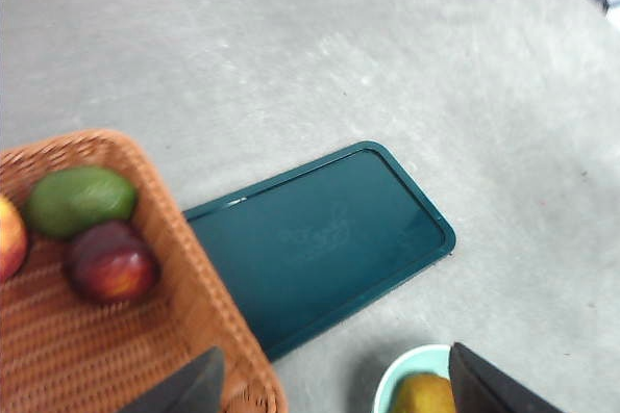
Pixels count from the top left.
Input: Annotating this image, I draw a line starting at the gripper and ending at the brown fruit seen at [112, 265]. Does it head right or left?
Output: left
Input: Using clock directions with 12 straight ahead, is the woven basket seen at [76, 359] nearer 9 o'clock or 3 o'clock for someone behind the camera facing the same way?
Output: 9 o'clock
Input: From the camera's view, to which side is the brown fruit seen at [112, 265] displaced from the gripper, left or right?
Output: left
